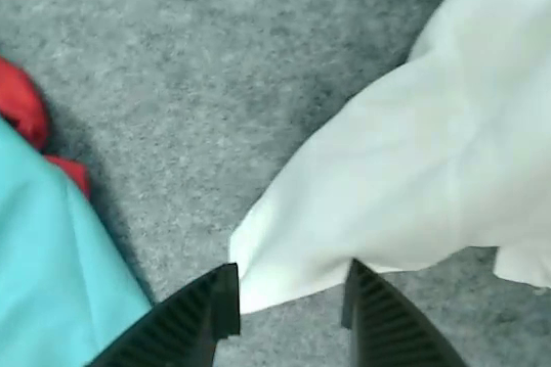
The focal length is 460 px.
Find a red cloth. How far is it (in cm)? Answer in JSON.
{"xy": [6, 96], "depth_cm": 16.2}
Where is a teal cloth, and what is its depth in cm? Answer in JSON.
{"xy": [12, 259], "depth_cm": 16.3}
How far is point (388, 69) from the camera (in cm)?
16.3
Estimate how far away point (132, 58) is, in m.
0.167
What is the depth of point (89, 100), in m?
0.172
